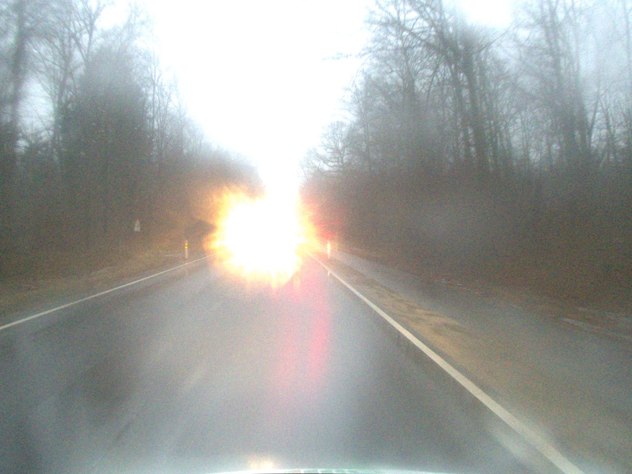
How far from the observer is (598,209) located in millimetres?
18754

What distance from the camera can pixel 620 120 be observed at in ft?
58.9

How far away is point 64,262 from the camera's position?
99.7ft

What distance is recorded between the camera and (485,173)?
1185 inches

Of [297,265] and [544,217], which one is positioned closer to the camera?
[544,217]

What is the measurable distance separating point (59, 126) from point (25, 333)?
68.2 ft

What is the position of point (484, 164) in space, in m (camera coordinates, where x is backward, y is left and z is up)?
(-30.09, -7.89, 3.26)

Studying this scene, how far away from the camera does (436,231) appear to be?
3587 centimetres

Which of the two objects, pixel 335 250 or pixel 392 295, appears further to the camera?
pixel 335 250

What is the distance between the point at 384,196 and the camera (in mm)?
57270

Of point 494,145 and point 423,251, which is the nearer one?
point 494,145

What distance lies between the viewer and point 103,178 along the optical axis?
54917 millimetres

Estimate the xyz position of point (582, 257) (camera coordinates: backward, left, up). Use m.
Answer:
(-19.26, -7.96, -0.58)

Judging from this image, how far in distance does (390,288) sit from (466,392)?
37.9 ft

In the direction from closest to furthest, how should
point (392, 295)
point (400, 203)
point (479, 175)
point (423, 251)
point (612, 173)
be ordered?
point (392, 295) → point (612, 173) → point (479, 175) → point (423, 251) → point (400, 203)

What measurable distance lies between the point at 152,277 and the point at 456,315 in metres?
13.4

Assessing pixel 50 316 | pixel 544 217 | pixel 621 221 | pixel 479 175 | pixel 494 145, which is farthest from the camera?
pixel 479 175

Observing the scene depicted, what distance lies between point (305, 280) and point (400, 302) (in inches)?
609

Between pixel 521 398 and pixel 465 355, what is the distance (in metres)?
2.19

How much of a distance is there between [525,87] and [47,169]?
1998 centimetres

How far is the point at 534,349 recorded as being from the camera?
9.25m

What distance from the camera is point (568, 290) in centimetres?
1914

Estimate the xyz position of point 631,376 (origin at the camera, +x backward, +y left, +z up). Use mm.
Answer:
(-7596, -3703, -1563)
